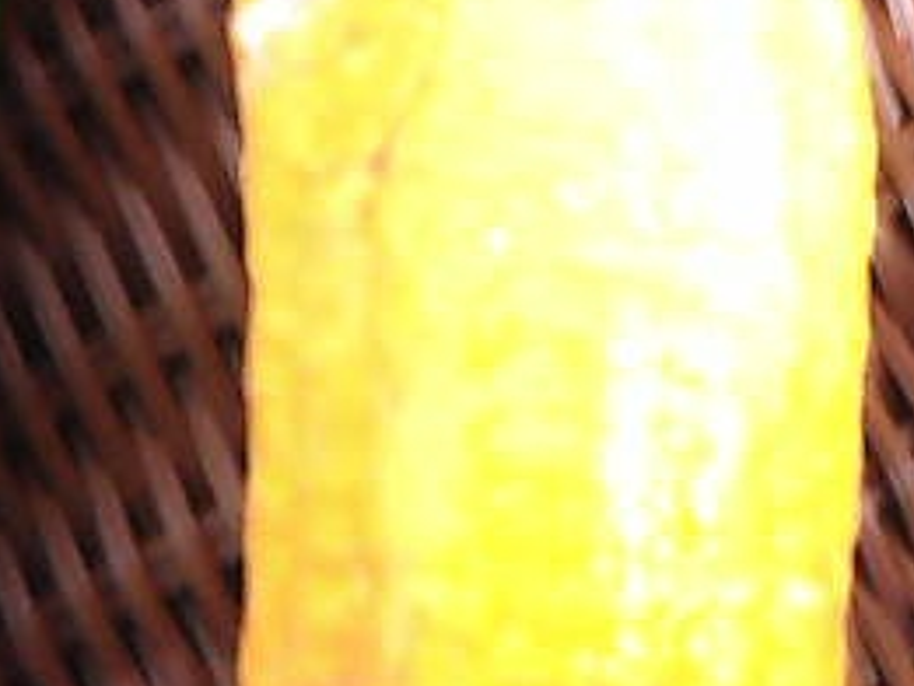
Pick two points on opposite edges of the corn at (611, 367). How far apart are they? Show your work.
True span ≈ 4.4 cm
Edge pixels: (246, 367), (866, 367)
Span in the image = 866 − 246 = 620 px
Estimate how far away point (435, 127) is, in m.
0.103
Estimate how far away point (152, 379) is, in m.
0.150
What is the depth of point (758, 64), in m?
0.103
